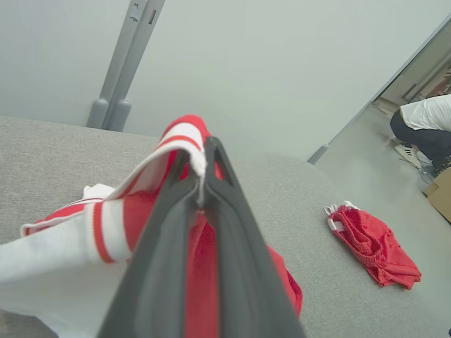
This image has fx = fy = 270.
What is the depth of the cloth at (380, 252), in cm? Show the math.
Physical size ≈ 18.9 cm
Edges: (339, 206), (411, 287)
Apparent size = √((411 − 339)² + (287 − 206)²) = 108 px
Depth = focal length × physical size ÷ apparent size = 270 × 18.9 ÷ 108 = 47.2 cm
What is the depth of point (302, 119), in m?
1.058
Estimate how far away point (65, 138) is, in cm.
39.6
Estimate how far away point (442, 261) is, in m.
1.500
